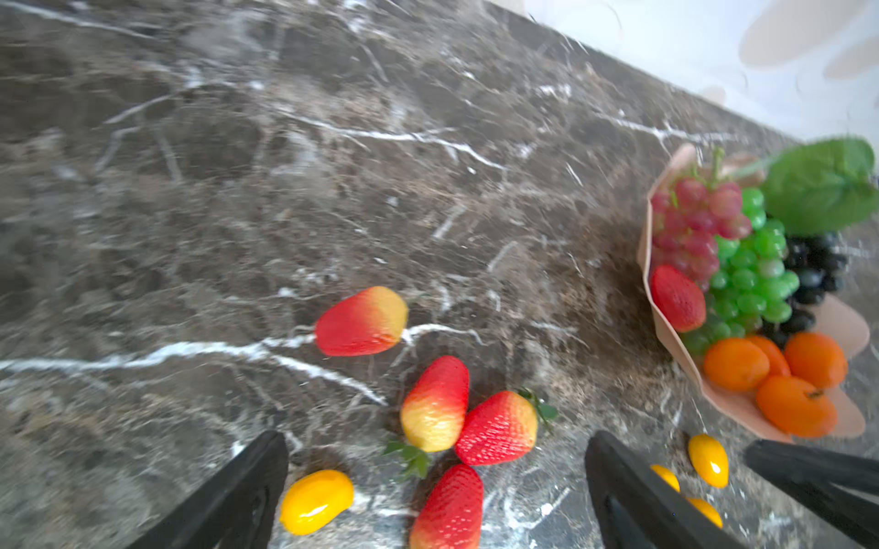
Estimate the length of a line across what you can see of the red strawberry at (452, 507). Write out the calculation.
Actual size ≈ 3.6 cm
Edges: (424, 506), (482, 509)
Apparent size = √((482 - 424)² + (509 - 506)²) = 58 px
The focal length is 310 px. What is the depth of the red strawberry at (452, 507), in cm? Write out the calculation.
Distance = focal length · actual size / apparent size = 310 · 3.6 / 58 = 19.2 cm
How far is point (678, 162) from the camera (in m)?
0.270
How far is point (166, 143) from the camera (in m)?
0.218
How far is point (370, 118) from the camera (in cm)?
27.2
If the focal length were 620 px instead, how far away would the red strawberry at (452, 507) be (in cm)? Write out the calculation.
Distance = focal length · actual size / apparent size = 620 · 3.6 / 58 = 38.5 cm
